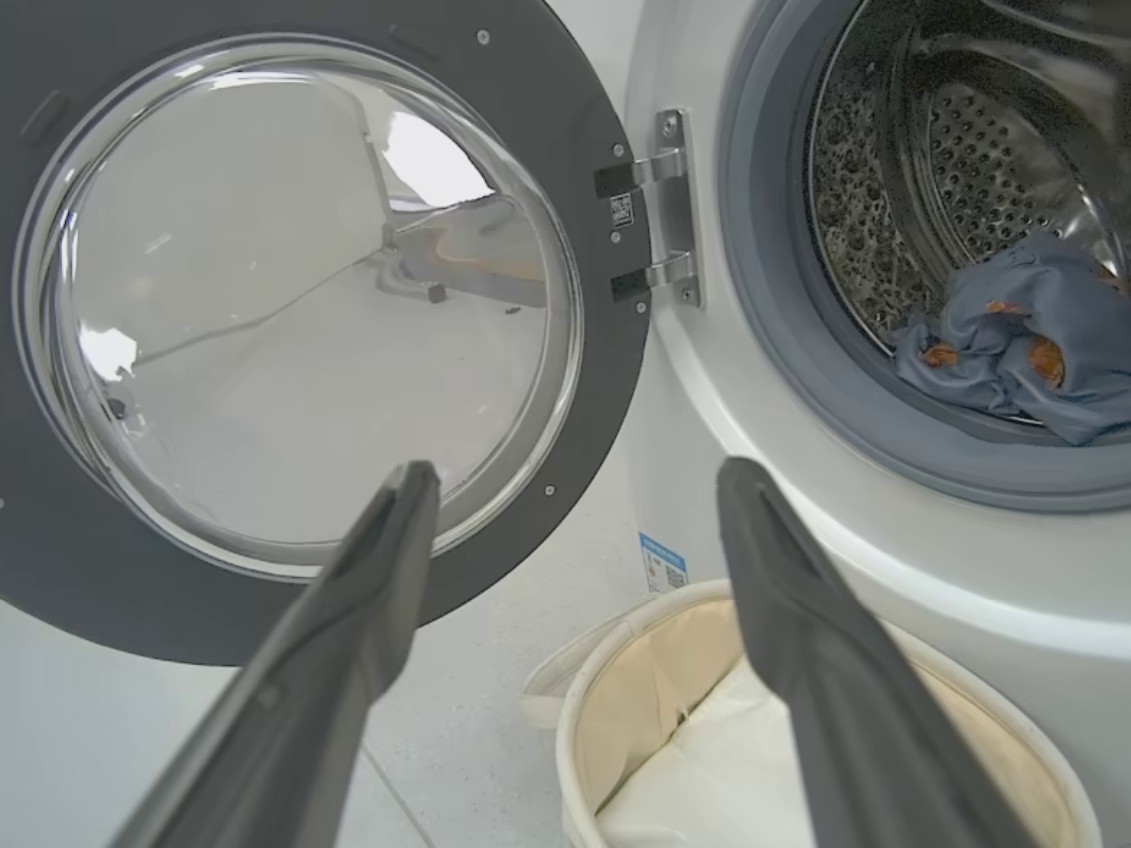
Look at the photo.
Question: Find which of the door hinge and the washing machine lies farther from the camera.
Answer: the door hinge

Question: will need to grip the garment, how wide is it
Answer: 5.3 inches

